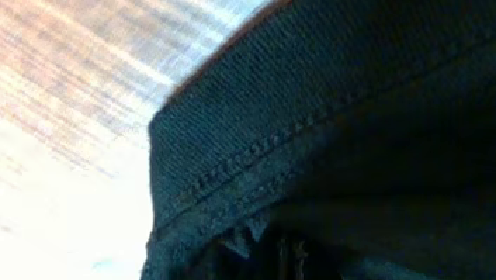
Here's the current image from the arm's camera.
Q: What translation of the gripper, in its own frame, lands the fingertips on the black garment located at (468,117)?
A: 31 millimetres to the right; 33 millimetres up; 2 millimetres back.
